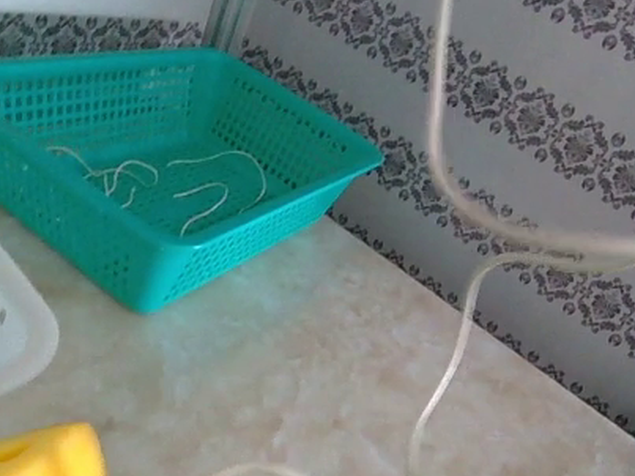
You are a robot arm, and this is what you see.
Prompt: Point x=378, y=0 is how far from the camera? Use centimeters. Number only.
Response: 72.0

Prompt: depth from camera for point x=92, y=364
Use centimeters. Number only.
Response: 44.8

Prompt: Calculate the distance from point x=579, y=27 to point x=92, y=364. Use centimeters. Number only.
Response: 54.3

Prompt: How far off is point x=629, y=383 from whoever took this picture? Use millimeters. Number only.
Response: 668

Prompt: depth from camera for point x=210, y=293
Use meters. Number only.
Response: 0.554

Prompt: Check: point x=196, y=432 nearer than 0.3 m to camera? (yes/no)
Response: No.

